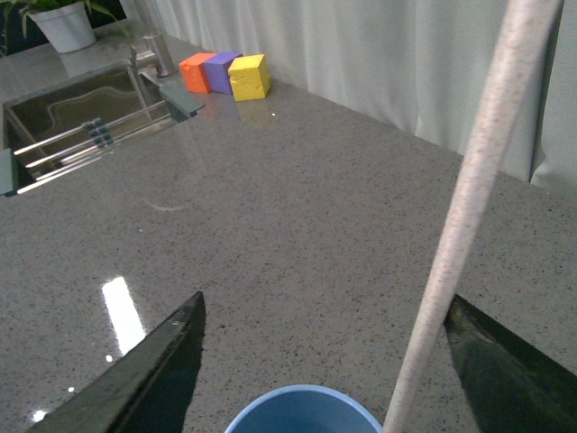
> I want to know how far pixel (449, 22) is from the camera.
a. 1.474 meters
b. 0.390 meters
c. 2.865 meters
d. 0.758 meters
b
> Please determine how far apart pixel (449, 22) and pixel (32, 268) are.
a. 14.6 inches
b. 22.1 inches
b
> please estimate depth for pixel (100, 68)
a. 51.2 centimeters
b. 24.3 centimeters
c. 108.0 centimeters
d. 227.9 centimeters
c
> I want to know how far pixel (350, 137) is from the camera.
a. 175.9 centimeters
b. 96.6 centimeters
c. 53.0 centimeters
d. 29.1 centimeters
c
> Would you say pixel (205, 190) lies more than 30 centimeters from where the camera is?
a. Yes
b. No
a
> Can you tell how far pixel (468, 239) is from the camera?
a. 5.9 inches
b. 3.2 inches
b
